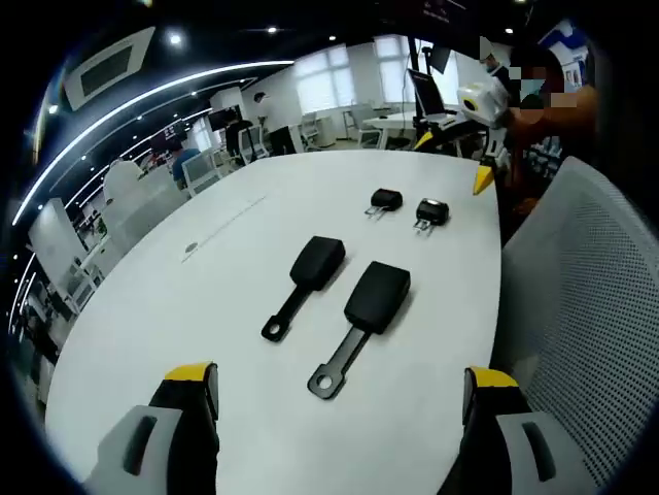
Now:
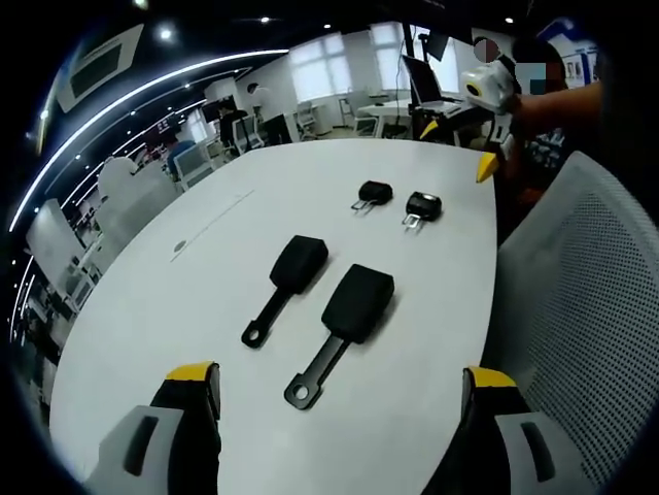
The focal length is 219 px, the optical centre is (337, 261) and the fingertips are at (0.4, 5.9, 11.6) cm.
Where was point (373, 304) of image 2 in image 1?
[392, 298]
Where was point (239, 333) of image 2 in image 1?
[259, 328]
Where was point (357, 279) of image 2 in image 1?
[377, 275]
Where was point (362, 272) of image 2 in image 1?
[381, 268]
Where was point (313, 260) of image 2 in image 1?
[332, 259]
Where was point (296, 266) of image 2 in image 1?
[315, 265]
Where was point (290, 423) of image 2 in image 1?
[312, 414]
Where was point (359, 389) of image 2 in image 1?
[380, 377]
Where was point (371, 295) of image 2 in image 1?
[390, 289]
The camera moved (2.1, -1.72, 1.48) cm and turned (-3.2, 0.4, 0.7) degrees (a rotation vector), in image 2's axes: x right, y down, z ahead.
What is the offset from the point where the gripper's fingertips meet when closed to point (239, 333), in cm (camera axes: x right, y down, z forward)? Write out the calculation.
Same point in image 1: (259, 328)
Lens distortion: too large to triangulate
Estimated depth ≈ 23.2 cm
Right of the camera ≈ -11.7 cm
Down from the camera ≈ 8.6 cm
From the fingertips = (right, down, depth) − fingertips = (-11.7, 8.6, 23.2) − (0.4, 5.9, 11.6) = (-12.1, 2.7, 11.6) cm
Between the fingers? no
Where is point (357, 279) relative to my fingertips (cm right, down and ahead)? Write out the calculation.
Same point in image 1: (377, 275)
Lens distortion: small
Without the rotation = (377, 275) rotated by (3.2, -0.4, -0.7) degrees = (375, 262)
Shift in x = 375 − 357 = 18 px
Pixels from centre = 375 − 337 = 38 px
Depth = (focal length × move right − pixels from centre × move ahead) ÷ shift = (219 × 2.1 − 38 × 1.48) ÷ 18 = (459.9 − 56.24) ÷ 18 = 403.66 ÷ 18 = 22.4 cm
Right of the camera = (x − centre x) × depth ÷ focal length = (357 − 337) × 22.4 ÷ 219 = 2.0 cm
Down from the camera = (y − centre y) × depth ÷ focal length = (279 − 261) × 22.4 ÷ 219 = 1.8 cm
From the fingertips = (right, down, depth) − fingertips = (2.0, 1.8, 22.4) − (0.4, 5.9, 11.6) = (1.6, -4.1, 10.8) cm
Between the fingers? no
